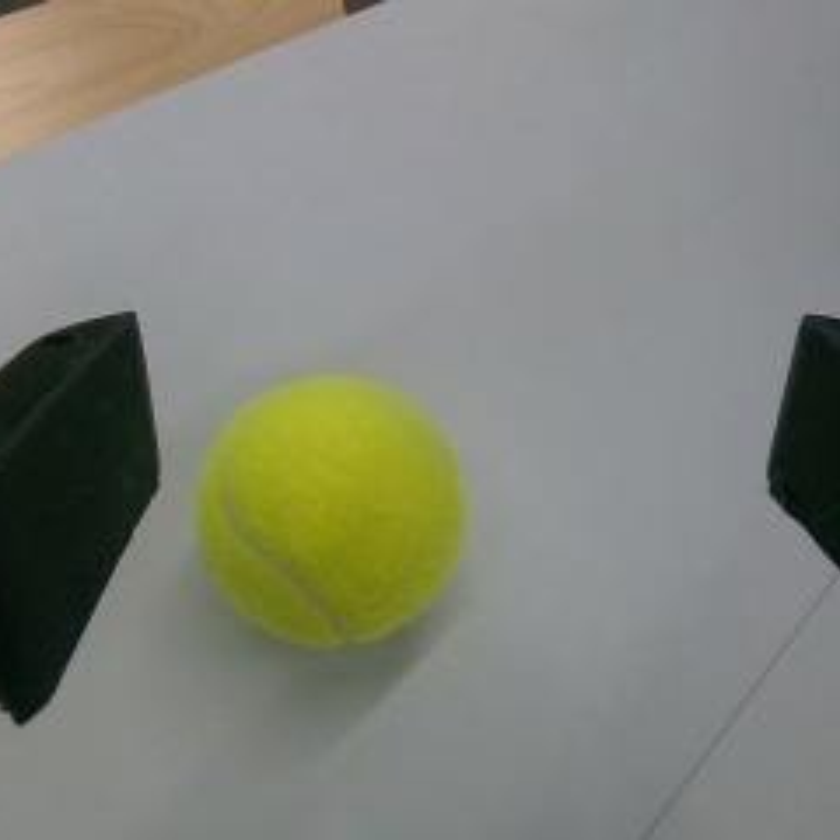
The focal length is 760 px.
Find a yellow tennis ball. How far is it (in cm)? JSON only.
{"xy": [330, 509], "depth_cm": 16.1}
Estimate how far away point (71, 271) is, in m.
0.253
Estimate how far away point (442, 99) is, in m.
0.325
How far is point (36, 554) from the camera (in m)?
0.073
